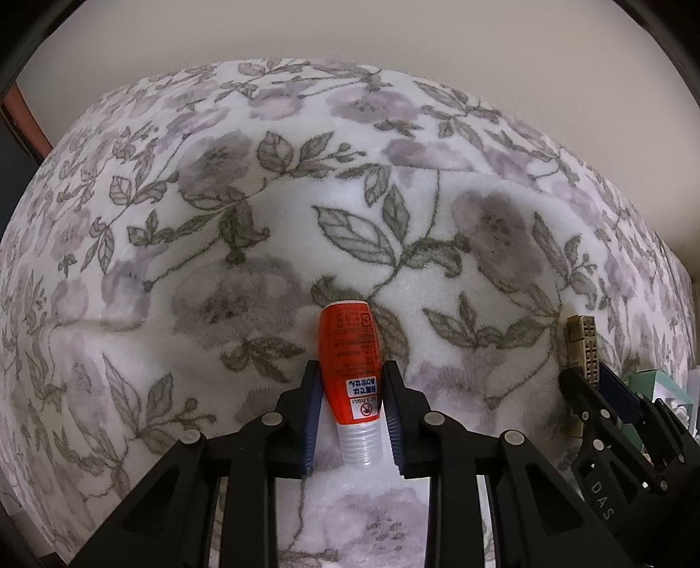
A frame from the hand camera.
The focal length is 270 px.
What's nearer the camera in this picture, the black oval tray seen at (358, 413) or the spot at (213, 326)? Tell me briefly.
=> I don't see a black oval tray.
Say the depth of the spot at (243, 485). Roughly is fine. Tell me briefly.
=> Close to 5 cm.
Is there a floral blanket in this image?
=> yes
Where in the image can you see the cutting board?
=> I can't tell, because I don't see any cutting board.
